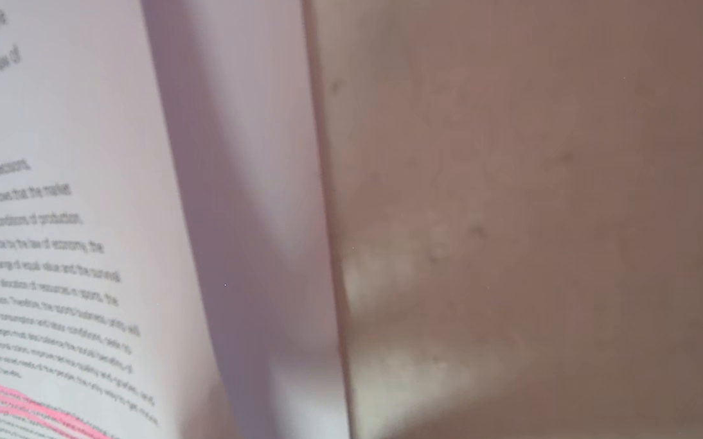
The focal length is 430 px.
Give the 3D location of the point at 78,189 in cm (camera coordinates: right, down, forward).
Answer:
(-5.3, -0.6, 7.6)

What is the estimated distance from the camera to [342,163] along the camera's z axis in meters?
0.066

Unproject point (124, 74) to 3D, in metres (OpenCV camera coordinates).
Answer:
(-0.036, -0.021, 0.063)

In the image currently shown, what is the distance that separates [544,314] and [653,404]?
18 millimetres

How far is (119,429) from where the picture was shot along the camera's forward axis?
4.66 inches

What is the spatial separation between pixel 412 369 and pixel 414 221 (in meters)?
0.028

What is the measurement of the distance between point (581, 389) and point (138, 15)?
82mm

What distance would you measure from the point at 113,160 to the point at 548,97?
0.216 feet

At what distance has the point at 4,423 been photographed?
16.4 centimetres

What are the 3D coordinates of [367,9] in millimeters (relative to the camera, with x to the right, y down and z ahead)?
(1, -24, 56)

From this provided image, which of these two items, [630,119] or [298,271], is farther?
[298,271]

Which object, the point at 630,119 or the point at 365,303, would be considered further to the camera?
the point at 365,303

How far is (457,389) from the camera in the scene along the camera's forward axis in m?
0.078

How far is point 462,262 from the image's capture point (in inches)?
2.66

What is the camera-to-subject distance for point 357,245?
72 mm

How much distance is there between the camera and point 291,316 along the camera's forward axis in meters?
0.083

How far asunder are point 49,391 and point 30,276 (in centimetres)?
5.2

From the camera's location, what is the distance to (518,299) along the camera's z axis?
2.65 inches

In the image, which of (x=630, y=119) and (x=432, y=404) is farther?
(x=432, y=404)

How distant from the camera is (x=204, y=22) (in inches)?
2.33
